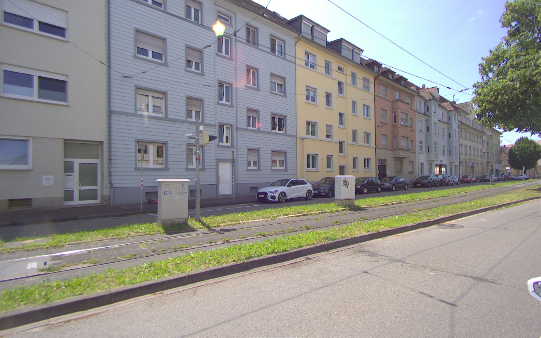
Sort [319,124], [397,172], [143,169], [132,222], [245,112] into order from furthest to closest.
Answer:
[397,172] > [319,124] > [245,112] > [143,169] > [132,222]

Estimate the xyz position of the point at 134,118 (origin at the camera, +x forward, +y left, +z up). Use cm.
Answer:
(1546, 768, 284)

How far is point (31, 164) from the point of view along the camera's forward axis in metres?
12.5

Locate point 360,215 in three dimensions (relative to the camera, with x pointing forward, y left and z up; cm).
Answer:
(1035, -329, -158)

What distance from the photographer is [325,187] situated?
67.1 feet

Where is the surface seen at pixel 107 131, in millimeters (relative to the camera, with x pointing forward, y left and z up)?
(14435, 8607, 1974)

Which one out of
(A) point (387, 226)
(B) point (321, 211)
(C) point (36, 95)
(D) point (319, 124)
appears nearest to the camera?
(A) point (387, 226)

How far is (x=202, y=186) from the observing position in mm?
18214

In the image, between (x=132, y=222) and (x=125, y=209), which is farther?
(x=125, y=209)

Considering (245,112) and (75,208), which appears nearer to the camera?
(75,208)

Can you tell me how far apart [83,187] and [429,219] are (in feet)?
52.0

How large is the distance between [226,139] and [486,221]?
1688 cm

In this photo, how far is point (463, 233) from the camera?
23.7 ft

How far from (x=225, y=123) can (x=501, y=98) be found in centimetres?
2220

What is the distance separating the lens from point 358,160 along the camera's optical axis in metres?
31.8

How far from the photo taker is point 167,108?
1679 centimetres

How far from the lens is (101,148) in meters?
14.4

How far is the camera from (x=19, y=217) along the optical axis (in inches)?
428

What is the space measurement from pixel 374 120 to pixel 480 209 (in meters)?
24.6

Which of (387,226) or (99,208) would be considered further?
(99,208)

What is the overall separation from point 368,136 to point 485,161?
67.6 m

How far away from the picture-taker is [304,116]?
25422mm

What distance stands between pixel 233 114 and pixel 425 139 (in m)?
38.4
